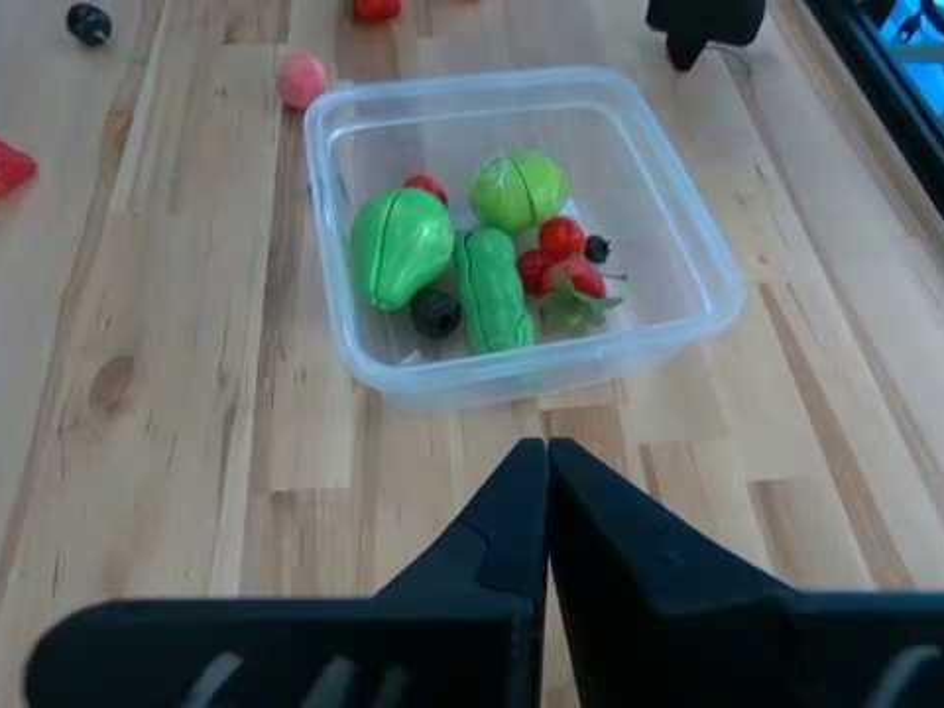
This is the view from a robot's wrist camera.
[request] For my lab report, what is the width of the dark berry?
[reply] Approximately 2.6 cm.
